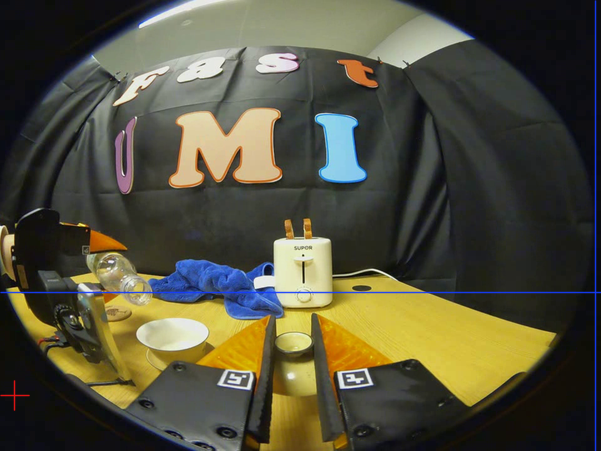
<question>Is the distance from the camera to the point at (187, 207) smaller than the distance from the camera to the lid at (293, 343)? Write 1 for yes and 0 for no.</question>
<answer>0</answer>
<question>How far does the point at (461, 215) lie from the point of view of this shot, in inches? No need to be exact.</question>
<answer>20</answer>
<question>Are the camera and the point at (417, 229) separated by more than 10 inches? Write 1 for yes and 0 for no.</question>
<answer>1</answer>
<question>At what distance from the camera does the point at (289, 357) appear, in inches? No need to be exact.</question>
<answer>4</answer>
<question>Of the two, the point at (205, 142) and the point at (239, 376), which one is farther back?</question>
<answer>point at (205, 142)</answer>
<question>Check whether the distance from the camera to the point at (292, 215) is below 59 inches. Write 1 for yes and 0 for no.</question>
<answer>1</answer>
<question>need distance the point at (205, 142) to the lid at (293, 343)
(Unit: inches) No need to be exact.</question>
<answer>29</answer>
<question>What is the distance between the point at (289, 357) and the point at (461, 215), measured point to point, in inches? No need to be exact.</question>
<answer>28</answer>
